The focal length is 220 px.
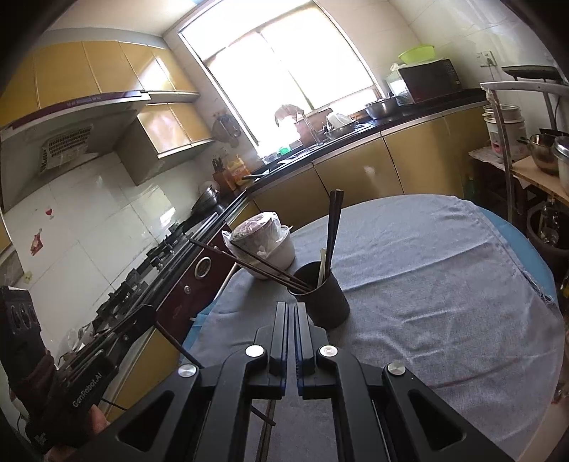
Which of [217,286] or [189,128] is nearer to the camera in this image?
[217,286]

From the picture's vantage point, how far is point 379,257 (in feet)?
1.505

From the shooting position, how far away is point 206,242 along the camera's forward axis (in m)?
0.851

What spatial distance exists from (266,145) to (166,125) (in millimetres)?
864

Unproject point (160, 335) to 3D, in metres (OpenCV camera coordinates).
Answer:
(-0.378, 0.250, 0.531)

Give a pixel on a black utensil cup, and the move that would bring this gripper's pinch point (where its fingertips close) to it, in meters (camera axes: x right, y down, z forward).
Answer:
[322,297], offset (0.053, 0.037, 0.209)

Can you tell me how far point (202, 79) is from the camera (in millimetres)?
1354

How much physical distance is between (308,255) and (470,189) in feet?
3.894

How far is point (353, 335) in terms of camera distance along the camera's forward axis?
1.109 feet

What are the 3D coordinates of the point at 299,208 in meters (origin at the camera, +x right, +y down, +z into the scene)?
(0.070, -0.255, 1.304)

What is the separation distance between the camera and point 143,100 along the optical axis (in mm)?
760

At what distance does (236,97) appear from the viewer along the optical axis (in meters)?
1.493

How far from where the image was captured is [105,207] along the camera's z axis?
927 mm

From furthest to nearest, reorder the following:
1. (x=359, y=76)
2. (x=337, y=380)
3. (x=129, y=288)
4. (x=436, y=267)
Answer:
1. (x=359, y=76)
2. (x=129, y=288)
3. (x=436, y=267)
4. (x=337, y=380)

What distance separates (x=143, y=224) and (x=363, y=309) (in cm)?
134.7

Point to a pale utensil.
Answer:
(322, 265)

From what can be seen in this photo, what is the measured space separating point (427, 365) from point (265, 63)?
2.045 m

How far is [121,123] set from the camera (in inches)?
31.66

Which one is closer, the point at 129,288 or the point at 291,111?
the point at 129,288

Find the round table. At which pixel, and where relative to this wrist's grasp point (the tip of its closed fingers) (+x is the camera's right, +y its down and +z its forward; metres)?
(445,284), offset (0.269, 0.022, 0.174)
